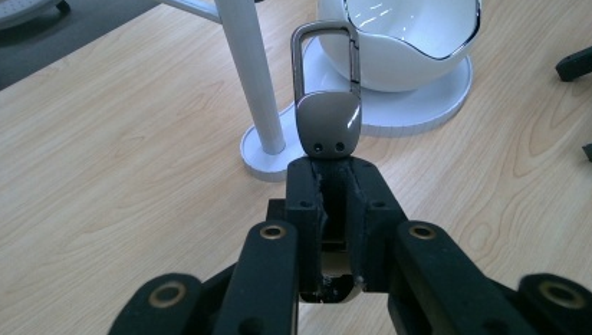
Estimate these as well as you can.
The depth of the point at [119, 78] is 35 centimeters.
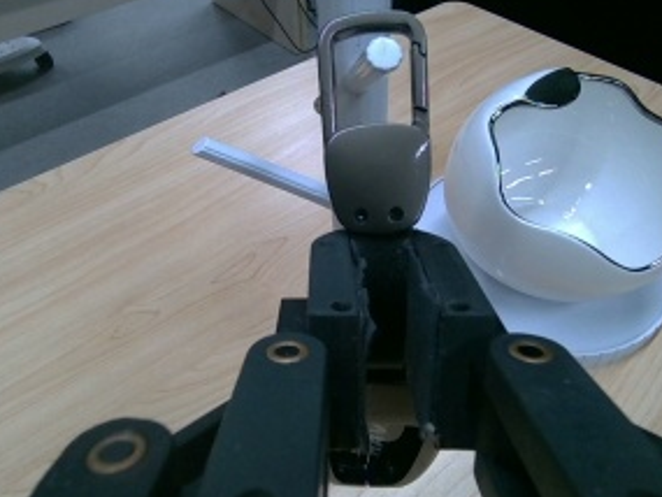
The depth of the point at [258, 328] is 31 centimeters.
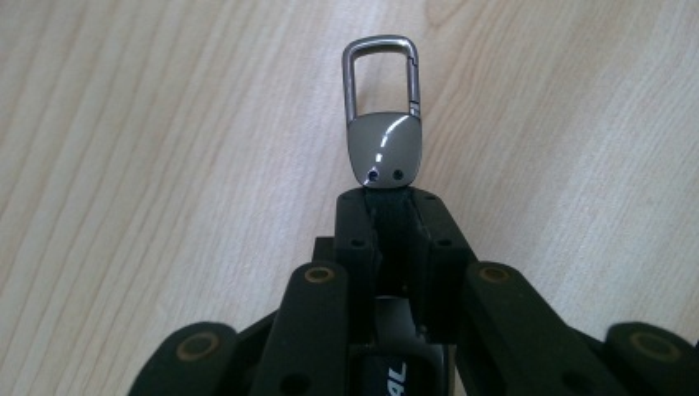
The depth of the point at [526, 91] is 12 centimeters.
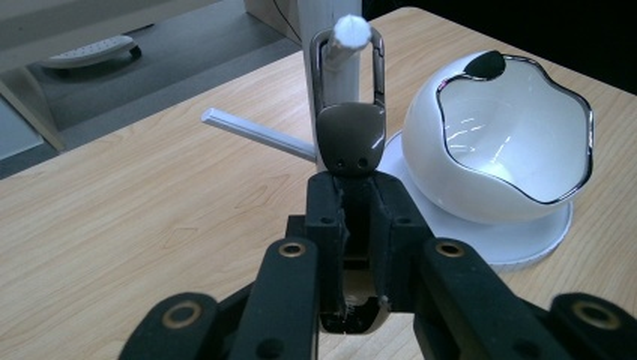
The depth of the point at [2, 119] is 111 centimeters.
